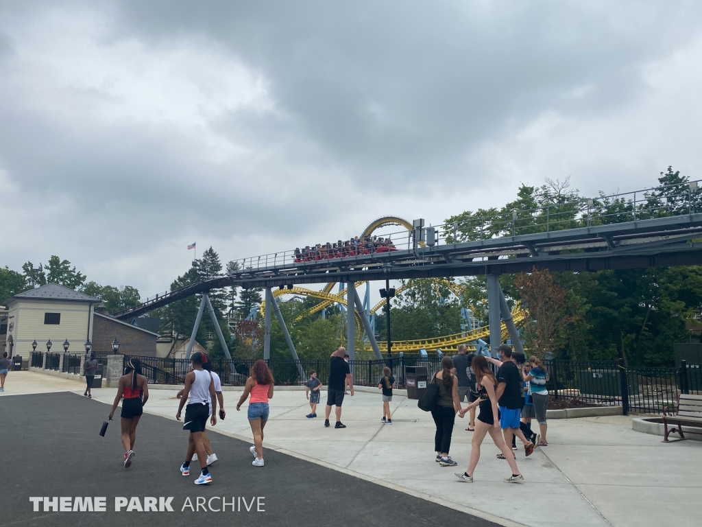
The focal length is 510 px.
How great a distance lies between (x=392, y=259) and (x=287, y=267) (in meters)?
8.67

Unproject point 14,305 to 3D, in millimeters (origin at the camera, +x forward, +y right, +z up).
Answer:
(44625, -29175, -3658)

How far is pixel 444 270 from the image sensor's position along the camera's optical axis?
28.4 meters

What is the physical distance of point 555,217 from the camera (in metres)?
37.6

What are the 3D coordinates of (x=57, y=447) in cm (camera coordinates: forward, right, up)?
(942, -538, -336)

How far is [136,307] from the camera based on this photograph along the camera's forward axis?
54.5 m

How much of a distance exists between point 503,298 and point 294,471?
2190cm

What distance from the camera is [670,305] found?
32969 millimetres

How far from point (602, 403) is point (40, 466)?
13.3 meters

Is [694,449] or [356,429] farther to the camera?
[356,429]

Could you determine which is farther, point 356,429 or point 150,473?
point 356,429

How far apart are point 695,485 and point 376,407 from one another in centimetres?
979

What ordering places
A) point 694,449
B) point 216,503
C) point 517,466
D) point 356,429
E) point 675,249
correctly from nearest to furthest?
point 216,503 < point 517,466 < point 694,449 < point 356,429 < point 675,249

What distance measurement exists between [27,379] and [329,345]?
85.7 feet

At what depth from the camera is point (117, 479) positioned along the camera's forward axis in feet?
23.0

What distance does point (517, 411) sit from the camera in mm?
7488

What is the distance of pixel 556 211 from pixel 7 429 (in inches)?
1400

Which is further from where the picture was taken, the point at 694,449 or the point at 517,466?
the point at 694,449

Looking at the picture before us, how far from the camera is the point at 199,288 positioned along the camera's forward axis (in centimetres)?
4366

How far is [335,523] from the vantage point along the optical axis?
5.23 meters

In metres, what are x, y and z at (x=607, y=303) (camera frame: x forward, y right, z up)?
(33.50, 16.72, -2.61)

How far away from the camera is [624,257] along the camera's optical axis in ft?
76.1

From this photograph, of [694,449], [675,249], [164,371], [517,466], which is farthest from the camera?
[164,371]
